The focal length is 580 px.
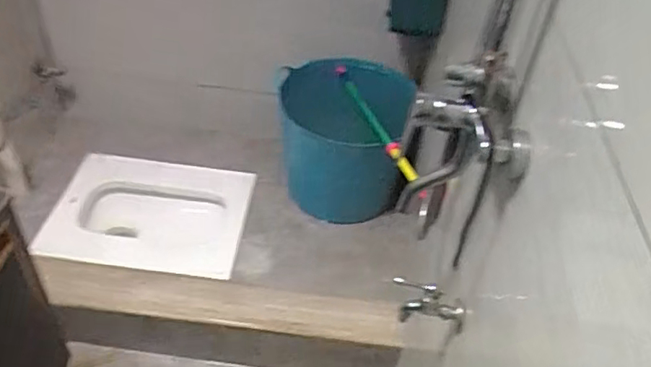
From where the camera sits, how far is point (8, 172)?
1.626 metres

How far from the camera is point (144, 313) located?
145.3 centimetres

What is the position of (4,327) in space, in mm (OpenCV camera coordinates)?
(-571, 256, 1027)

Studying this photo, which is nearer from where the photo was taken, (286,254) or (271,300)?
(271,300)

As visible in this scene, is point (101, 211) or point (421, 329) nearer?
point (421, 329)

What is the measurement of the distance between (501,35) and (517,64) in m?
0.064

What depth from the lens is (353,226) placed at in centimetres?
164.8

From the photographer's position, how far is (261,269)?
1.649m

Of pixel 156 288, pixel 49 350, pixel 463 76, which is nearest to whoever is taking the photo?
pixel 463 76

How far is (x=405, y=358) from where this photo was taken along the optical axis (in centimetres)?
146.3

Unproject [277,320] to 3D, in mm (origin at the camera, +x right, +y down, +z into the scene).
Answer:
(-120, 343, 1448)

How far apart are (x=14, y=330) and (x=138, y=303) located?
443 millimetres

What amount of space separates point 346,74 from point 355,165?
11.34 inches

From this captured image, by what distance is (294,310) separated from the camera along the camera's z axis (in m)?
1.465

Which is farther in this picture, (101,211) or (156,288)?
(101,211)

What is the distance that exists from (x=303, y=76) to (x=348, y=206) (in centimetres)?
39.6

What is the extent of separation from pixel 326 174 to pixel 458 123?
88.5 cm

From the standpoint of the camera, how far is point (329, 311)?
146.8 cm

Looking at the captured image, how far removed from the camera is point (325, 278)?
1.559 meters

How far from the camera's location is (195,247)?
1.617 metres

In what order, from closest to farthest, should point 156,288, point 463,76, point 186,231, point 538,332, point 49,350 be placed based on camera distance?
1. point 463,76
2. point 49,350
3. point 538,332
4. point 156,288
5. point 186,231

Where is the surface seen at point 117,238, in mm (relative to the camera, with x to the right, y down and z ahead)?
(-596, 156, 1651)

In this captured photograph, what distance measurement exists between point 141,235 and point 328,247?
54.8 cm
